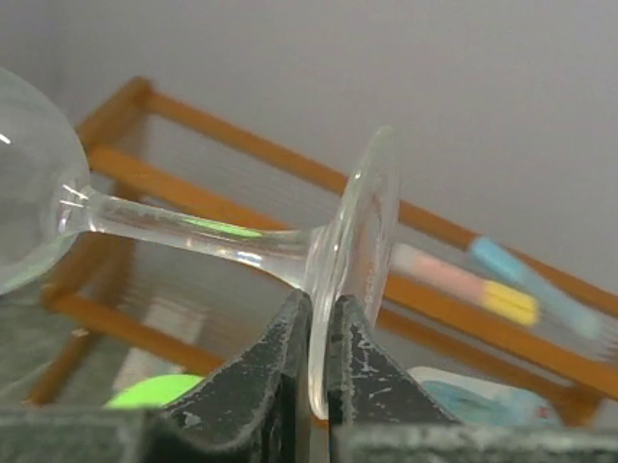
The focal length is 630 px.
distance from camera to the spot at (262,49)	57.7 cm
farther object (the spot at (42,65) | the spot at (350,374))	the spot at (42,65)
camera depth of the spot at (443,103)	55.2 cm
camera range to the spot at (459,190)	60.4 cm
